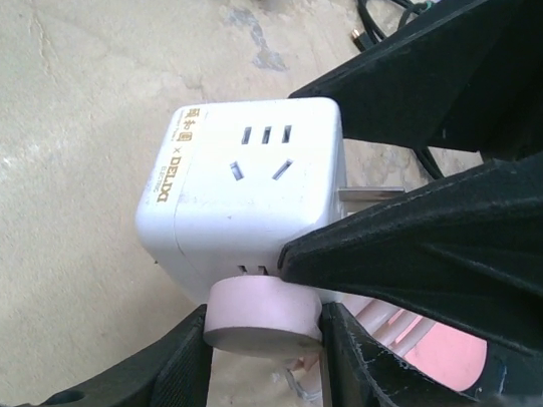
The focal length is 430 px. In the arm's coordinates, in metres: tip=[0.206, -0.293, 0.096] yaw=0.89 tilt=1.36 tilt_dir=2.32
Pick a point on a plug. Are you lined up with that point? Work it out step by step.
Plug: pixel (247, 179)
Where the gripper would land, going straight down: (273, 309)
Error right in the image ≈ -0.029 m
Error up in the image ≈ 0.024 m
Image right, in the arm's axes = (cos(yaw), sin(yaw)) = (cos(0.89), sin(0.89)) = (0.629, 0.777)
Image up, in the arm's axes = (-sin(yaw), cos(yaw)) = (-0.777, 0.629)
Move = error right * image right + error up * image up = -0.029 * (0.629, 0.777) + 0.024 * (-0.777, 0.629) = (-0.037, -0.007) m
Target = tip + move = (0.206, -0.293) + (-0.037, -0.007) = (0.169, -0.300) m
Distance to move = sqrt((-0.037)^2 + (-0.007)^2) = 0.038 m
Lined up (within 0.02 m)? 0.038 >= 0.02, so no
